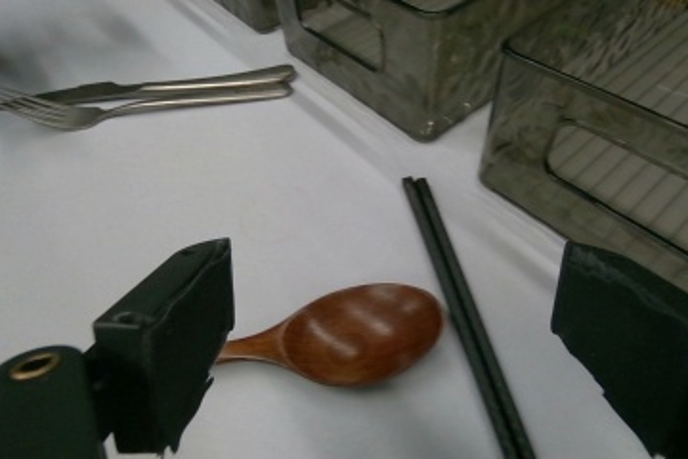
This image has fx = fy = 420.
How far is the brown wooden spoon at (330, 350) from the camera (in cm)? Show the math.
Actual size ≈ 3.5 cm
Endpoints: (325, 297), (334, 384)
Apparent size = sqrt((334 - 325)^2 + (384 - 297)^2) = 87 px
Distance from the camera = focal length * actual size / apparent size = 420 * 3.5 / 87 = 16.9 cm
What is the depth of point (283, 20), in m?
0.288
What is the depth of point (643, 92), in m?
0.254
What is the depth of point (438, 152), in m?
0.238
